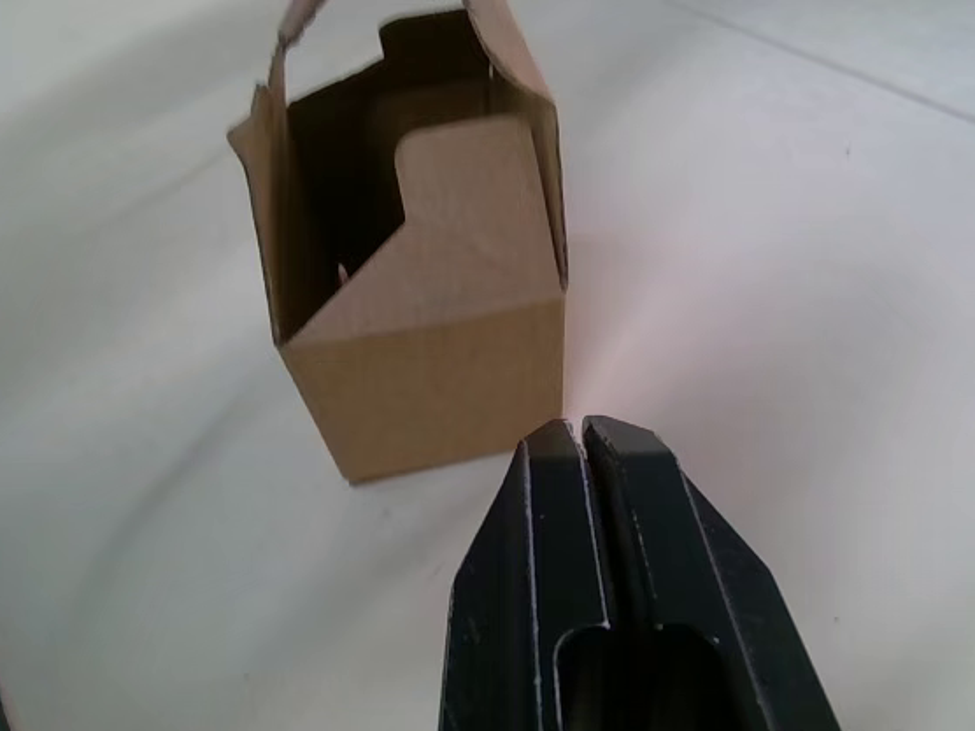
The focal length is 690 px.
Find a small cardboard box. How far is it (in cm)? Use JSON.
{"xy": [405, 183], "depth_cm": 14.7}
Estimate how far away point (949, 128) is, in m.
0.256
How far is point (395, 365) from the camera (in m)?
0.153
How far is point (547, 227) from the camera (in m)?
0.147
